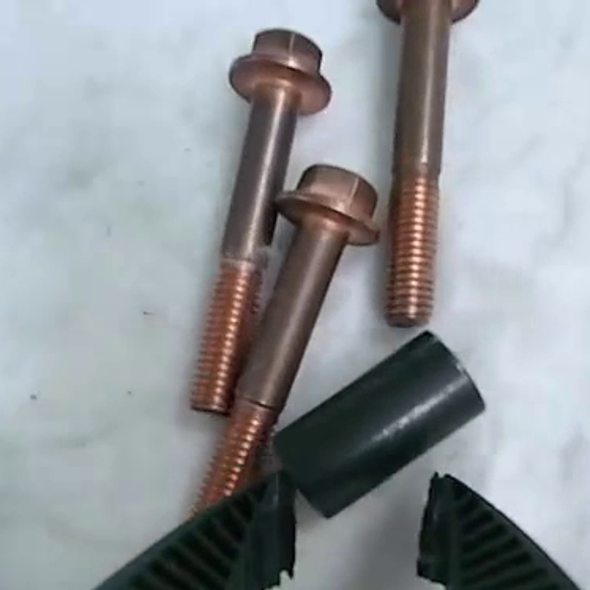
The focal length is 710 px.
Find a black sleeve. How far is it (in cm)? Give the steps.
Position in the image: (376, 423)
Edge pixels: (293, 483), (461, 366)
Size in the image = √((461 − 293)² + (483 − 366)²) = 205 px
Physical size ≈ 4.0 cm
Distance from the camera = focal length × physical size ÷ size in the image = 710 × 4.0 ÷ 205 = 13.9 cm
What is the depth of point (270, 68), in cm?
15.1
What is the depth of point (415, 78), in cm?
15.3
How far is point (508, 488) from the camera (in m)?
0.145
